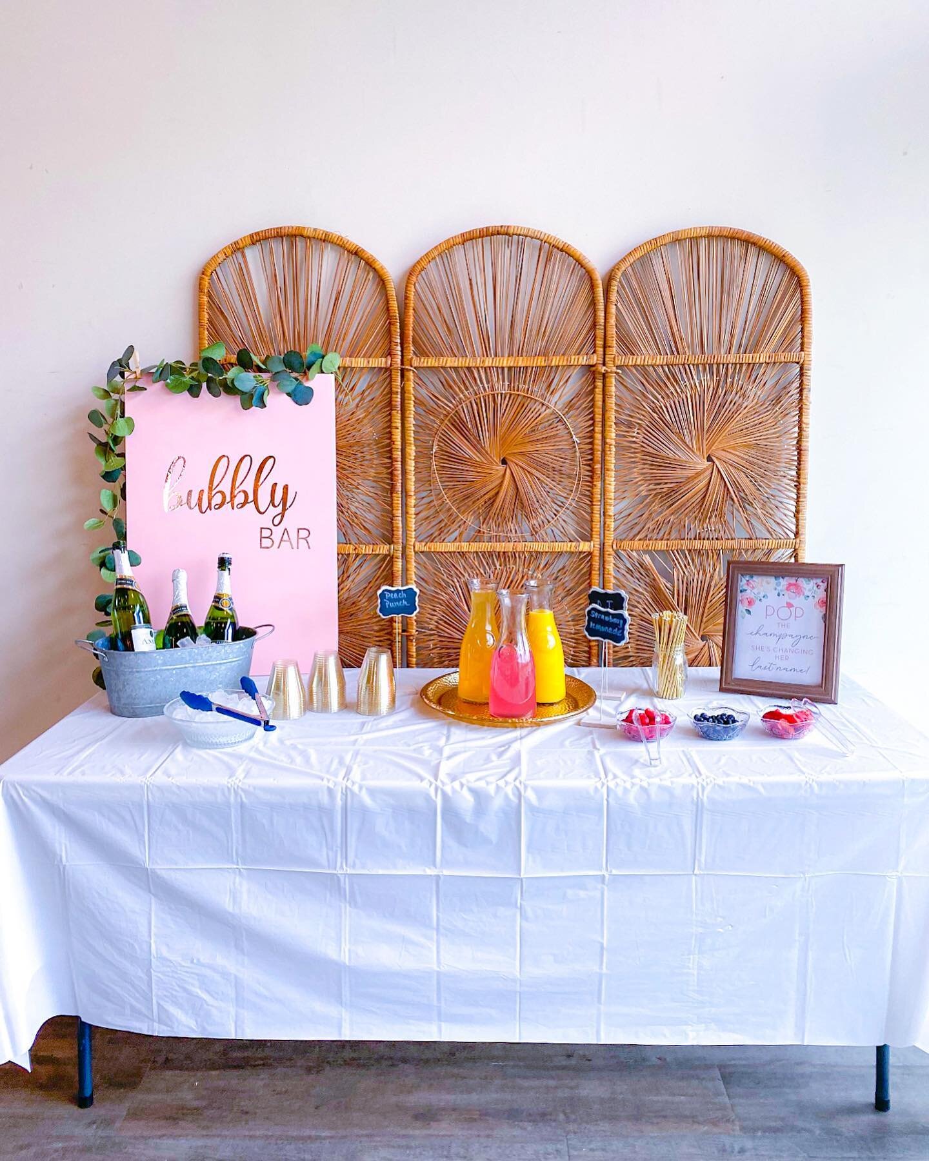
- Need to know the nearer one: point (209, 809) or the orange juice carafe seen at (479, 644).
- The nearer one is point (209, 809).
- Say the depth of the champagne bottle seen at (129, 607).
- Approximately 227.7 cm.
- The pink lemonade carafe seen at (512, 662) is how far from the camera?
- About 207.4 cm from the camera.
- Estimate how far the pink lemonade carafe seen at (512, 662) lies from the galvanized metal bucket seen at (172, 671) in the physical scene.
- Roughly 68.8 cm.
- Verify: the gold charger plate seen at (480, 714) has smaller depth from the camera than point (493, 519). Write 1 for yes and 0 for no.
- 1
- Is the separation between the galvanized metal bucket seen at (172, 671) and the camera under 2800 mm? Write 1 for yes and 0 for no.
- 1
